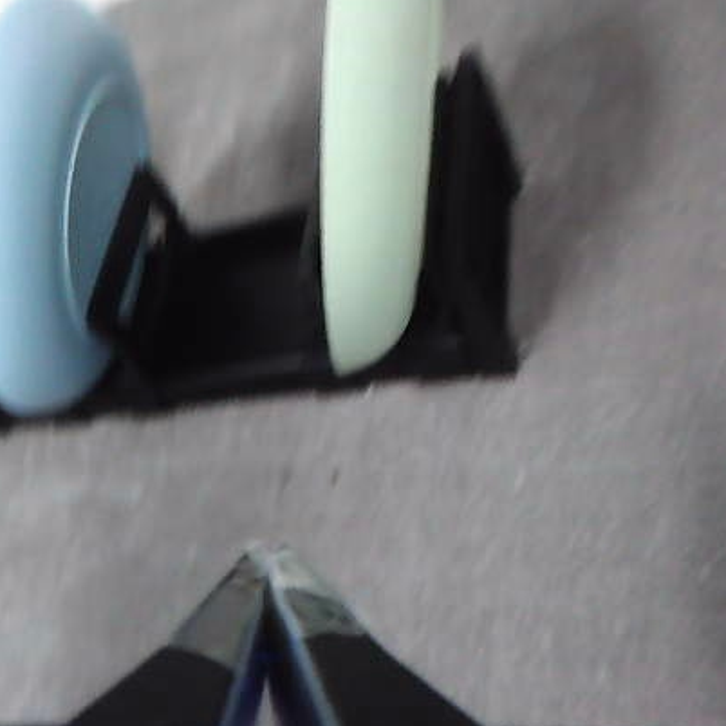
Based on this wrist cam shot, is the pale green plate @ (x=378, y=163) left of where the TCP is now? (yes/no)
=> No
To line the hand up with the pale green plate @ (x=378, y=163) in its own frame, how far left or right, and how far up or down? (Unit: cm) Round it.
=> right 3, up 6
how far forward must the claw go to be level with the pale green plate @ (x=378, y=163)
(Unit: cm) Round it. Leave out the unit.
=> 13
